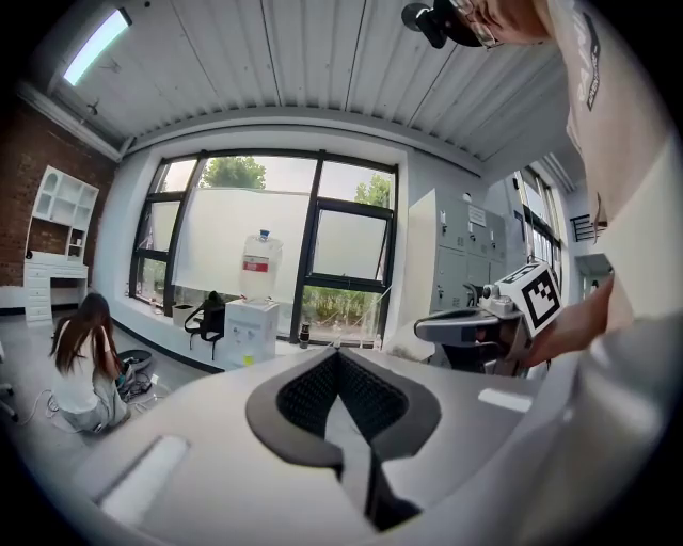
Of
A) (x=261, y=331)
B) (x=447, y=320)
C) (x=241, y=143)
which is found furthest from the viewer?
(x=241, y=143)

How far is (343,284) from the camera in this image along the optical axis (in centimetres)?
164.9

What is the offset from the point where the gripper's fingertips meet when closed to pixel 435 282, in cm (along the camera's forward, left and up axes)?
(89.3, -64.9, -1.8)

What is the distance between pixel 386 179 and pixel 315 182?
0.935 m

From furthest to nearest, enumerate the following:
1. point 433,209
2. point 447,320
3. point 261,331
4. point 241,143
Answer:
point 241,143 > point 433,209 > point 261,331 > point 447,320

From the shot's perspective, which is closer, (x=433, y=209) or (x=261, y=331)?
(x=261, y=331)

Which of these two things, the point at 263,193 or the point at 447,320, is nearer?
the point at 447,320

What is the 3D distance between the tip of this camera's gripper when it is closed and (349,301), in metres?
1.733

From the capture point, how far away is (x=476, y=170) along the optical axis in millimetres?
1573

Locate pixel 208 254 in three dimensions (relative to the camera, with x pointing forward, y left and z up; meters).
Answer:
(1.581, 1.539, 0.204)

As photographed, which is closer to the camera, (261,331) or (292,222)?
(261,331)

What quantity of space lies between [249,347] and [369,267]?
56.24 inches

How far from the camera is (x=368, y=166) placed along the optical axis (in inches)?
71.12

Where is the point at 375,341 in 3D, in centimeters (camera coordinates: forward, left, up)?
(169.9, -39.7, -79.0)

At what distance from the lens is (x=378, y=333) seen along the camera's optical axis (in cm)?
171.4

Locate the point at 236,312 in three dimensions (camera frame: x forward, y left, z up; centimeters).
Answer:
(93.4, 67.8, -27.3)

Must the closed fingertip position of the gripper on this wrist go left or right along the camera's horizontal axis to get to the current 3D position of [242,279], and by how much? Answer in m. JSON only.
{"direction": "left", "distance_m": 0.658}

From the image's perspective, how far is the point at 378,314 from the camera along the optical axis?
1.844m

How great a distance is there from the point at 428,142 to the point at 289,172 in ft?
5.569

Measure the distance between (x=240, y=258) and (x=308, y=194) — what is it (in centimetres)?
105.7

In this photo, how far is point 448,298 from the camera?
39.69 inches

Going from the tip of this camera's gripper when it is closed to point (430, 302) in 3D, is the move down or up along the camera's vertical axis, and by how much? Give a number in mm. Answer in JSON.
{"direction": "down", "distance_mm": 155}

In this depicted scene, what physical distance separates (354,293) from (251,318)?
1155 millimetres

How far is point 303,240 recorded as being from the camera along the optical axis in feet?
5.263

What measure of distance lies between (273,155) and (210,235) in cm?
125.0

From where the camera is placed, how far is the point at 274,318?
114.4 cm

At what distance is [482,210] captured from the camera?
1.088 metres
